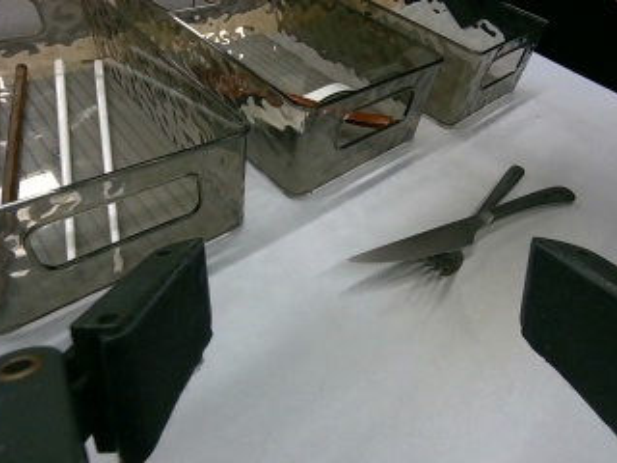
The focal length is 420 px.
Looking at pixel column 305, row 97 and pixel column 116, row 408, the camera sits closer to pixel column 116, row 408.
Of pixel column 107, row 230 and pixel column 328, row 87, the one with the larger depth is pixel column 328, row 87.
In this image, the depth of pixel column 268, row 54 is roughly 45.1 cm.
Pixel column 405, row 159 sits 35.8 cm from the camera.
Measured from the camera, pixel column 592, row 429 is 21.6 cm away.
